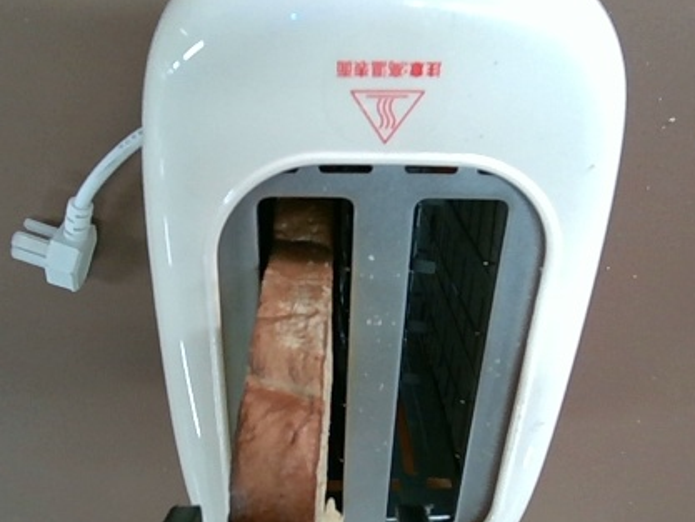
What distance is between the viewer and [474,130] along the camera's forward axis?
6.22 inches

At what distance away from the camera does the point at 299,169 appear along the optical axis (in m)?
0.17

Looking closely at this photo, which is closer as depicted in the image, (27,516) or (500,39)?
(500,39)

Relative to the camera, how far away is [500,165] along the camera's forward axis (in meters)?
0.16

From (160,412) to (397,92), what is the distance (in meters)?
0.31

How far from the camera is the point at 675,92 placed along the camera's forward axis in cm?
32.5

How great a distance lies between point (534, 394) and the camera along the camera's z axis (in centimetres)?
19.8

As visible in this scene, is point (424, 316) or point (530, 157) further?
point (424, 316)

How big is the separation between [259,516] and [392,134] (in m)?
0.09

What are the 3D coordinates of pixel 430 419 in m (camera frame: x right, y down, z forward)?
(0.028, 0.054, 0.219)

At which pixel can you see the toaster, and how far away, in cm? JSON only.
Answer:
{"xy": [382, 70], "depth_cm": 15.0}

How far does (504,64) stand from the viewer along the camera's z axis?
15.1 cm

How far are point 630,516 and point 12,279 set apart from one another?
453 millimetres

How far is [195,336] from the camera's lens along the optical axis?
7.22 inches

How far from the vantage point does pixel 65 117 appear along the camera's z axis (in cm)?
31.1

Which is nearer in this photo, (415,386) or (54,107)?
(415,386)

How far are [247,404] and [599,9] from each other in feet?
0.42

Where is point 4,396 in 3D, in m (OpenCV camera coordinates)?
(-0.211, 0.083, 0.387)
